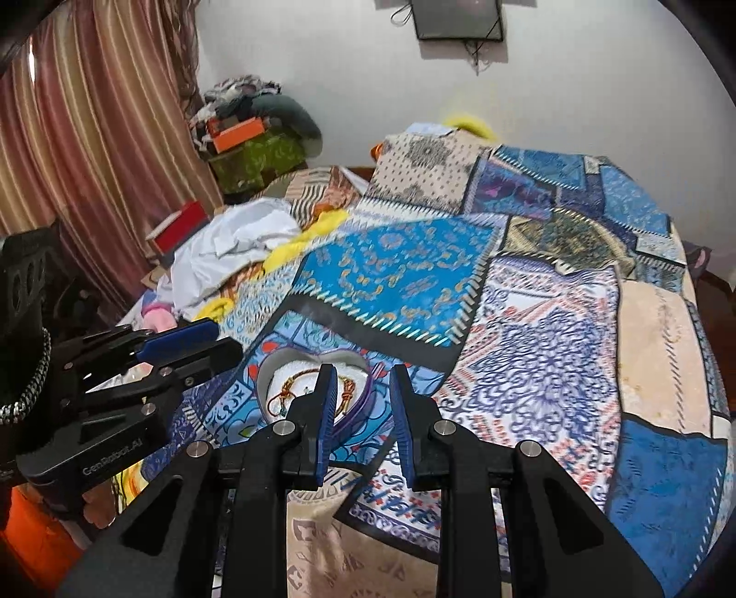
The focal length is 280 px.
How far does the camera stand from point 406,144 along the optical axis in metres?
0.582

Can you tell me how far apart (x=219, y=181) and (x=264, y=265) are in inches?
56.76

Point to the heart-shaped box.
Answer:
(357,368)

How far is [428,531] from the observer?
0.398 ft

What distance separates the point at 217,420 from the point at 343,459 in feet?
0.465

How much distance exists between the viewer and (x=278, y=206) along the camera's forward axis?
3.183ft

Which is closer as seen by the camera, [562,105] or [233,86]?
[562,105]

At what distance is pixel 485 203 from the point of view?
536mm

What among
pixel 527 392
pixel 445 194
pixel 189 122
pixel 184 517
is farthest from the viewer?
pixel 189 122

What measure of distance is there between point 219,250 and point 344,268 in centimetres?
53.8

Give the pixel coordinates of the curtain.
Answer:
[92, 138]

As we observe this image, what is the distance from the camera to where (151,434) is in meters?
0.083

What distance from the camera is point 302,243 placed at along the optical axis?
20.61 inches

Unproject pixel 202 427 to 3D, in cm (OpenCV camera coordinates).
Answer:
(-16.3, 12.8, 24.4)

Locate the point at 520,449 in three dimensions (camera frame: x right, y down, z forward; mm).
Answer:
(47, 42, 65)

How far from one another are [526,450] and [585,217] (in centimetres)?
50.5

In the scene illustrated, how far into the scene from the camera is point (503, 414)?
0.168 metres

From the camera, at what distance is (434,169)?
546mm

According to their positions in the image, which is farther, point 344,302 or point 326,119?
point 326,119
